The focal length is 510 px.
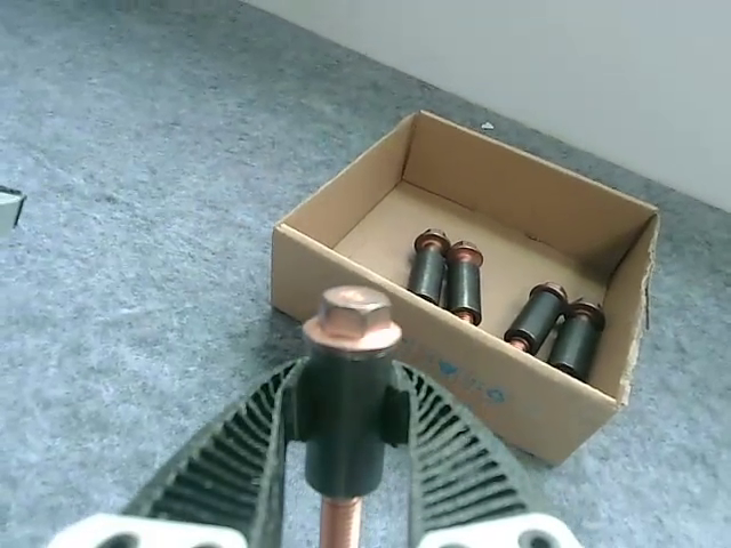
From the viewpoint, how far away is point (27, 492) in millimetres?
180

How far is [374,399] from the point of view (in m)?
0.11

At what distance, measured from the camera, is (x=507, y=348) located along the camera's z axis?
0.638 feet

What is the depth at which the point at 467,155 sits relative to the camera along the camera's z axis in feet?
1.04

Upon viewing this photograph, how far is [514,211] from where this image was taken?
32.6cm

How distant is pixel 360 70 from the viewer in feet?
1.54

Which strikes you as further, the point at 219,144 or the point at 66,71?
the point at 66,71

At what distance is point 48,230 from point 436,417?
25.3 cm

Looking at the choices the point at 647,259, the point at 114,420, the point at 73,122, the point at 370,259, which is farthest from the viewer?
the point at 73,122

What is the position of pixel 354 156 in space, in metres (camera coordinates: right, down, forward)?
(-0.017, -0.084, 0.367)

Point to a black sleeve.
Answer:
(343, 428)

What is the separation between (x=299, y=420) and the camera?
0.363 ft

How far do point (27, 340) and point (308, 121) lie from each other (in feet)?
0.80

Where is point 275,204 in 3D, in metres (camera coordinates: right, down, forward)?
(-0.063, -0.042, 0.313)

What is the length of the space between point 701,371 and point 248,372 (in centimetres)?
23.5

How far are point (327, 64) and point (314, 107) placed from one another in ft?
0.27

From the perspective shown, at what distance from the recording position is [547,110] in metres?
0.43

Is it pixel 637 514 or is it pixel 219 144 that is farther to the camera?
pixel 219 144

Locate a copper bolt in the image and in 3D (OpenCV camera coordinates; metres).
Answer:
(352,317), at (-0.005, 0.009, 0.102)
